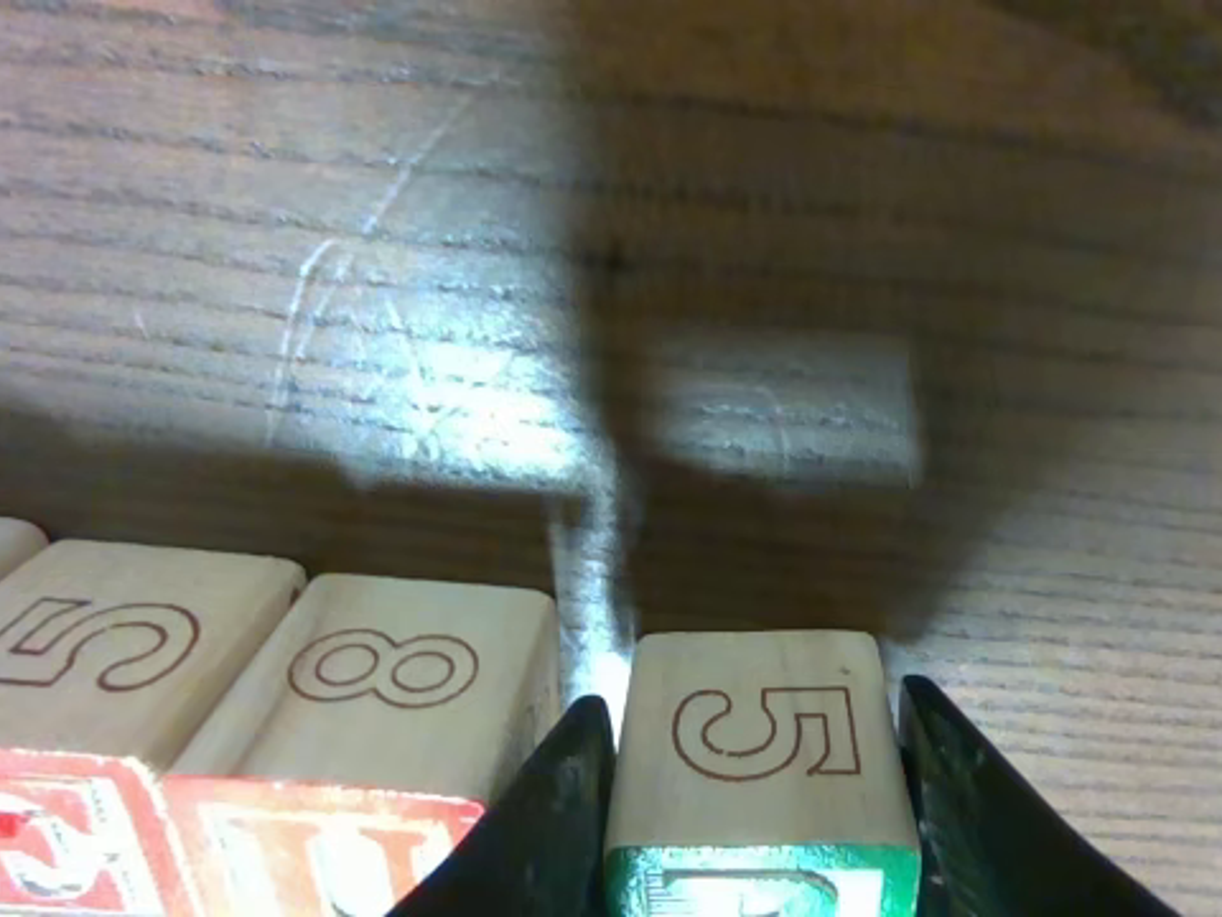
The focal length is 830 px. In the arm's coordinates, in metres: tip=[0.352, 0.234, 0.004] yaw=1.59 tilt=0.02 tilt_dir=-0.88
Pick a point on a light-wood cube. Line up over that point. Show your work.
Light-wood cube: pixel (762, 813)
Spot straight below the gripper: (734, 757)
Error right in the image ~ 0.003 m
Error up in the image ~ 0.008 m (measured parallel to the ground, though from here the point appears below the landing spot)
Image right, in the arm's axes = (cos(yaw), sin(yaw)) = (cos(1.59), sin(1.59)) = (-0.019, 1.000)
Image up, in the arm's axes = (-sin(yaw), cos(yaw)) = (-1.000, -0.019)
Move = error right * image right + error up * image up = 0.003 * (-0.019, 1.000) + 0.008 * (-1.000, -0.019) = (-0.008, 0.003) m
Goal = tip + move = (0.352, 0.234) + (-0.008, 0.003) = (0.344, 0.237) m
Distance to move = sqrt((-0.008)**2 + 0.003**2) = 0.009 m
Lined up already (within 0.02 m)? 0.009 < 0.02, so yes
